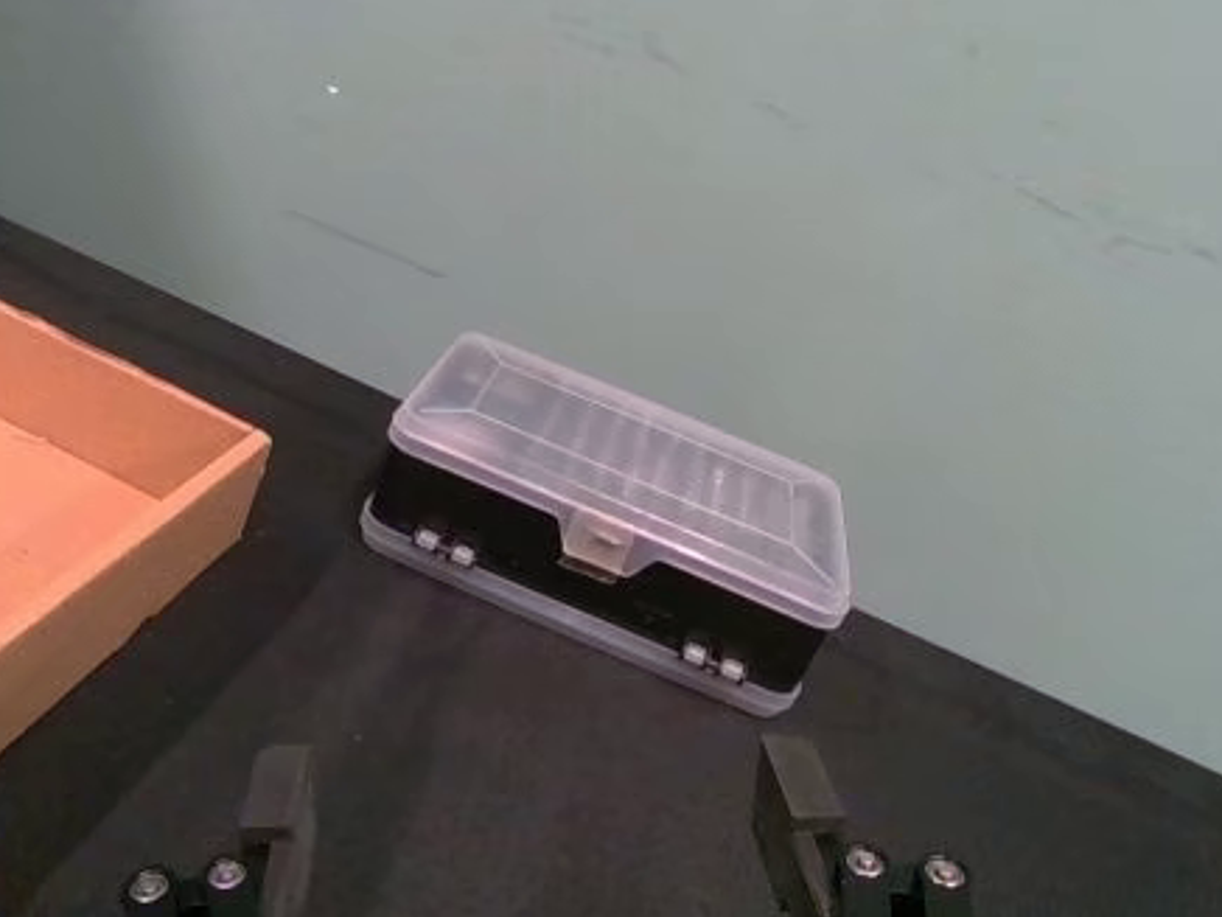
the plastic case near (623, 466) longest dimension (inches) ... 6.0
